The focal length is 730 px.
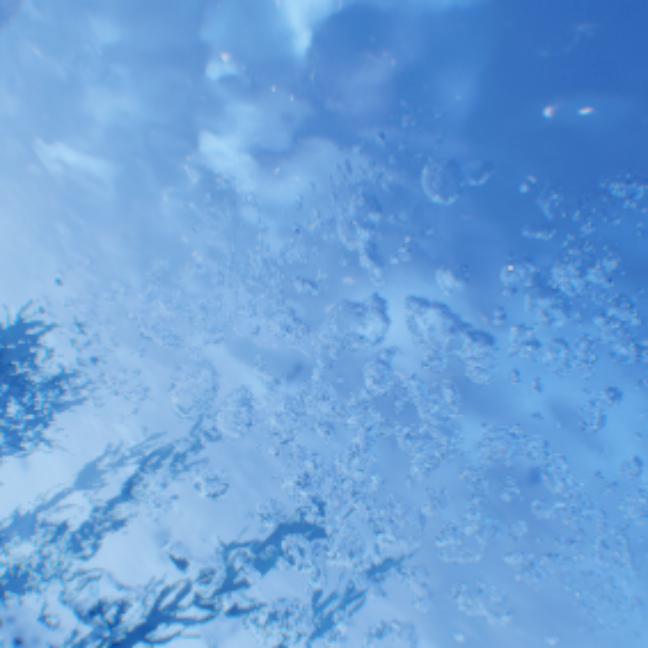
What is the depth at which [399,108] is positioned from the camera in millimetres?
12246

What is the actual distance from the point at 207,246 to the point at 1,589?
10.5 meters

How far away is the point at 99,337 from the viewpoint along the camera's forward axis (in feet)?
89.6

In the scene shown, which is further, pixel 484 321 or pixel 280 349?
pixel 280 349

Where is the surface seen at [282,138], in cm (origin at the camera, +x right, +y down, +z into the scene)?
(-82, -344, 1462)

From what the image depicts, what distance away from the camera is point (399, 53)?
1178 centimetres

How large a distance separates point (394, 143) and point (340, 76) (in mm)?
1457

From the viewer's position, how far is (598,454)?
12433 mm

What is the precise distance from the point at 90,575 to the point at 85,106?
1809 inches

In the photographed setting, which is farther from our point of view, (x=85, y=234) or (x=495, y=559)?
(x=85, y=234)

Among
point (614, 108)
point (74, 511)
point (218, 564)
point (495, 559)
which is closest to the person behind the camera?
point (218, 564)

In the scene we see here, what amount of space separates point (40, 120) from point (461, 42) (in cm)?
1514

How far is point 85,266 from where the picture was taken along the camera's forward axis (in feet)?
81.7

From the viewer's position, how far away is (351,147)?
1341 cm

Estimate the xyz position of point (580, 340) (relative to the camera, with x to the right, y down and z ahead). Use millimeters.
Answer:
(4008, 323, 11673)

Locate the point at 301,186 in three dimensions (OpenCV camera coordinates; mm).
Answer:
(-478, -2594, 14882)

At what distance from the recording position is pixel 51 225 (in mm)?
25324

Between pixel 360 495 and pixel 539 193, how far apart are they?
1036 cm

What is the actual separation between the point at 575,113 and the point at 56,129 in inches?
629

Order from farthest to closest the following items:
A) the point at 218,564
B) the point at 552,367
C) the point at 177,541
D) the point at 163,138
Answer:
the point at 177,541 → the point at 163,138 → the point at 552,367 → the point at 218,564

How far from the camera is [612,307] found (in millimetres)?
11011

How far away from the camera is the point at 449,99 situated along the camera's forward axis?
11.5 m

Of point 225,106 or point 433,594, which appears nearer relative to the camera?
point 225,106
